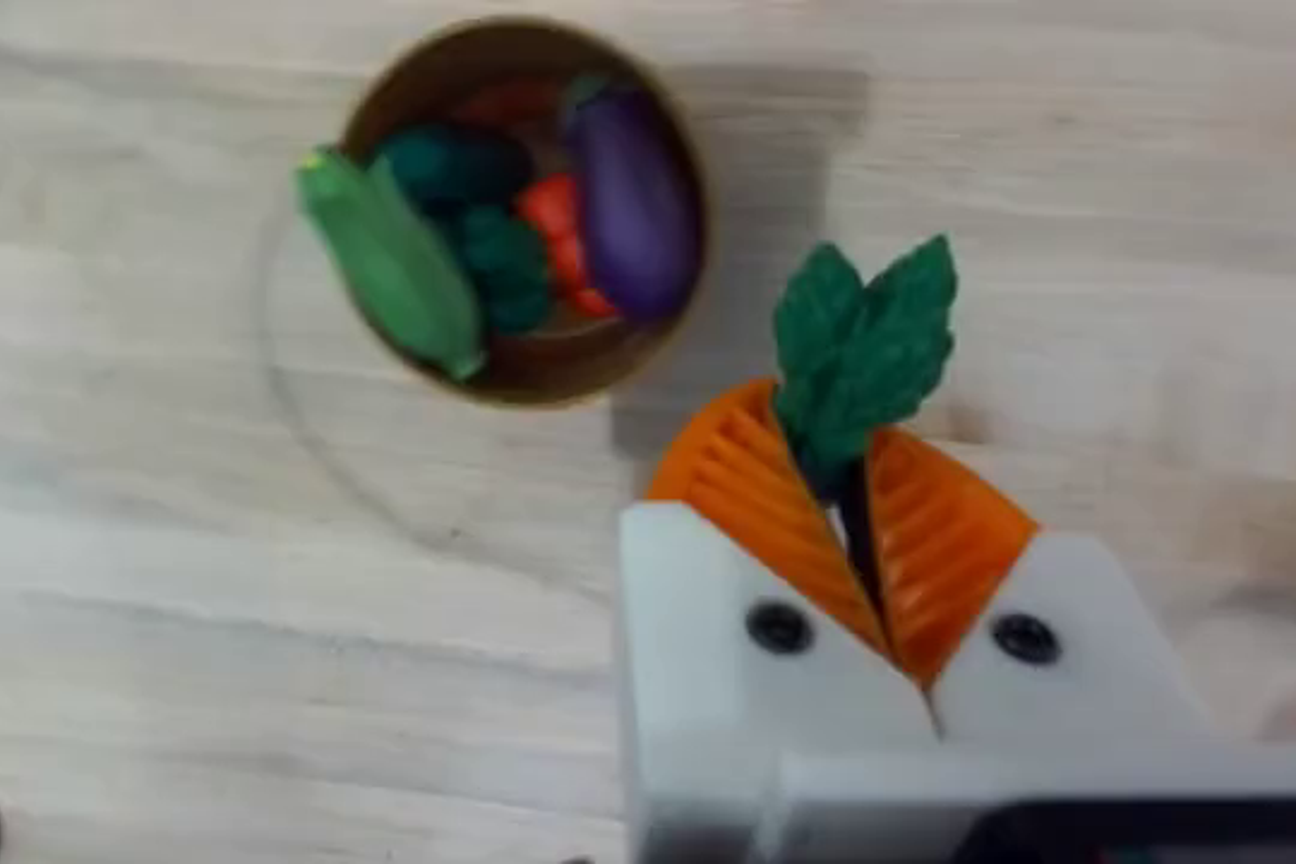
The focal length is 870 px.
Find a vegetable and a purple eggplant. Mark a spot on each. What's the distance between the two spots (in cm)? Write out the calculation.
Vegetable: pixel (416, 301), depth ≈ 31.9 cm
Purple eggplant: pixel (639, 219), depth ≈ 32.7 cm
Offset across the image ≈ 8.8 cm
Depth offset = 32.7 - 31.9 = 0.8 cm
Straight-line distance = √(offset across the image² + depth offset²) = √(8.8² + 0.8²) = 8.8 cm
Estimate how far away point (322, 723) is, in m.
0.453
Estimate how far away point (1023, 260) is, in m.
0.408
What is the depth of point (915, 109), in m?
0.404
